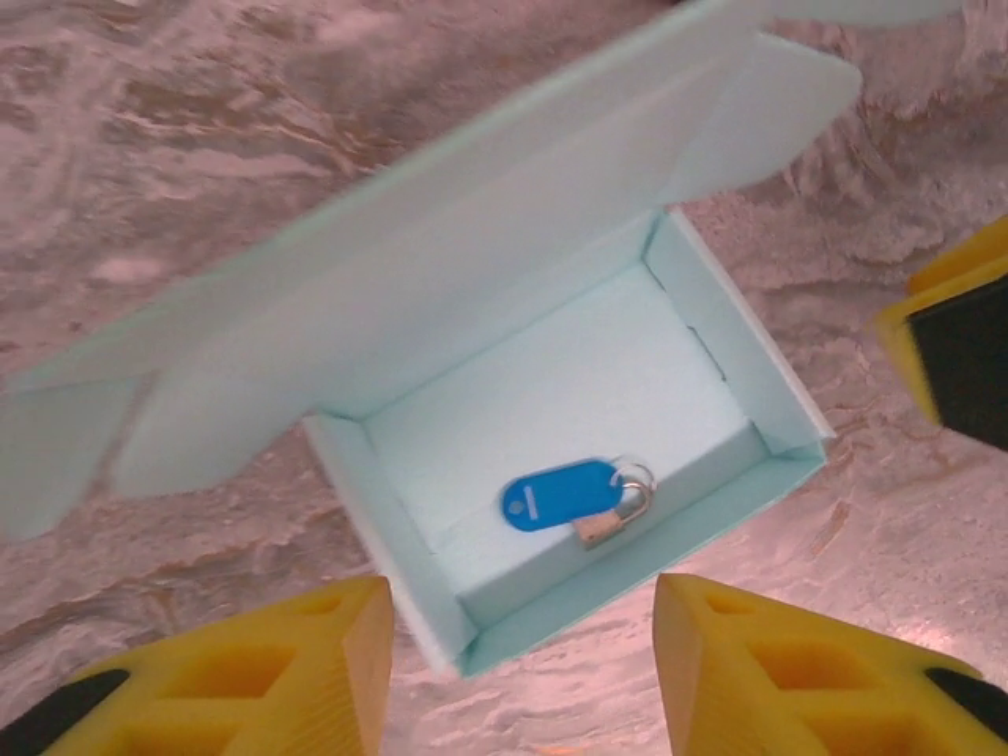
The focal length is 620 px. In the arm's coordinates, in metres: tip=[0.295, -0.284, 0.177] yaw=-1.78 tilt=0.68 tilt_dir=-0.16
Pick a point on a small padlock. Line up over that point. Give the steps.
Small padlock: pixel (597, 528)
Where the gripper would land: (536, 559)
Offset right in the image ≈ 0.024 m
Offset up in the image ≈ 0.012 m
Image right, in the arm's axes = (cos(yaw), sin(yaw)) = (cos(-1.78), sin(-1.78)) = (-0.208, -0.978)
Image up, in the arm's axes = (-sin(yaw), cos(yaw)) = (0.978, -0.208)
Move = offset right × image right + offset up × image up = 0.024 × (-0.208, -0.978) + 0.012 × (0.978, -0.208) = (0.007, -0.026) m
New position = tip + move = (0.295, -0.284) + (0.007, -0.026) = (0.302, -0.310) m
Length of the move = √(0.007² + (-0.026)²) = 0.027 m
Lined up before the move (within 0.02 m)? 0.027 ≥ 0.02, so no
